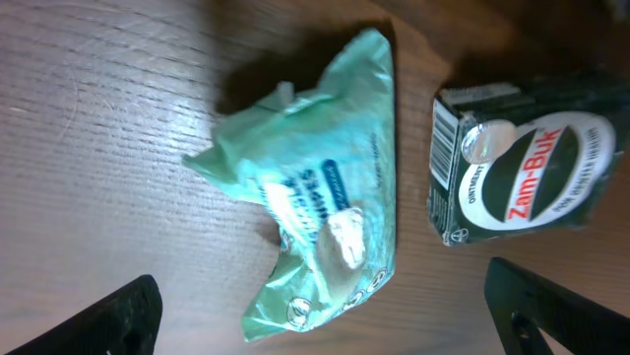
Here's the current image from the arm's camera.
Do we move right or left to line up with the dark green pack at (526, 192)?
right
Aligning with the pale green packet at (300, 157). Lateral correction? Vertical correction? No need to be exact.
3mm to the left and 37mm up.
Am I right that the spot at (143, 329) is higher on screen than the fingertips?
No.
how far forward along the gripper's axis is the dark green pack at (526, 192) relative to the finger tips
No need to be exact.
38mm along the approach axis.
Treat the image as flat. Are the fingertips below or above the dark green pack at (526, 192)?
The fingertips appear below the dark green pack at (526, 192) in the image.
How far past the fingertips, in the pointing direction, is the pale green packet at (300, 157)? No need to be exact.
Roughly 16mm ahead of the tips.
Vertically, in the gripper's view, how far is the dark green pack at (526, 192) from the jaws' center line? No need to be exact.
14mm up in the tool frame.
